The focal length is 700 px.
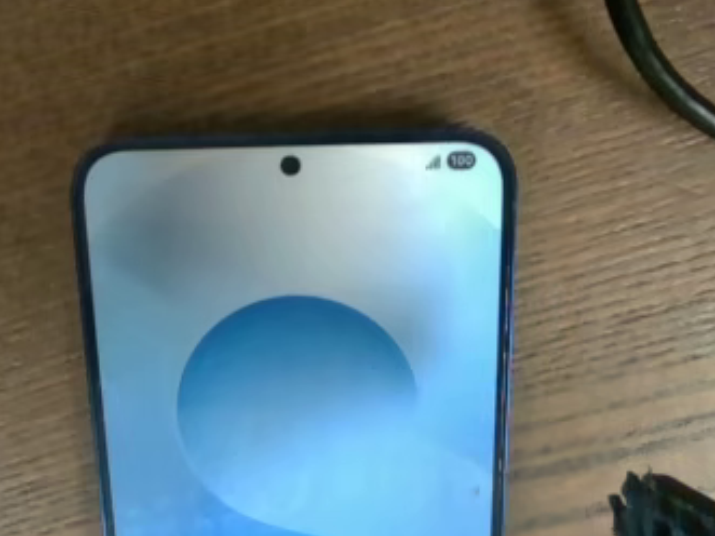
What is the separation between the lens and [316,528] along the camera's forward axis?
13.8cm

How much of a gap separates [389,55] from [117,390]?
0.265 ft

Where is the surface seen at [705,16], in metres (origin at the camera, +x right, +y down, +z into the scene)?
(0.063, -0.046, 0.130)

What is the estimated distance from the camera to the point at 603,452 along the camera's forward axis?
0.481 ft

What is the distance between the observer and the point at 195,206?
0.406 feet

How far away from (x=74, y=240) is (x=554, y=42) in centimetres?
9.6

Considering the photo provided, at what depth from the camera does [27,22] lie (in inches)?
4.81

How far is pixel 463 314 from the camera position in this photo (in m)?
0.13

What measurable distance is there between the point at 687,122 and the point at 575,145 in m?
0.02

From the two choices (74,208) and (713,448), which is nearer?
(74,208)

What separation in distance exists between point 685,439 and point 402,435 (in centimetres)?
6.0

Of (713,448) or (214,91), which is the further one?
(713,448)

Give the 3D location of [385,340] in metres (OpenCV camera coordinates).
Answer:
(0.005, 0.013, 0.130)

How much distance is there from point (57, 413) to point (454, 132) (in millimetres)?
95

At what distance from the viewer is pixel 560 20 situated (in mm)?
128

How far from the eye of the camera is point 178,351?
130 millimetres

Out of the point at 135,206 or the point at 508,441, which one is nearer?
the point at 135,206

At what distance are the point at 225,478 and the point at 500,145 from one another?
0.08 meters

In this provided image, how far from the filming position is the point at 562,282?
0.14 metres

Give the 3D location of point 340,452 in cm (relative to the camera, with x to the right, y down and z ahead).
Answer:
(-0.4, 3.5, 13.4)

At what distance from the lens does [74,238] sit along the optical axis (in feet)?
0.42
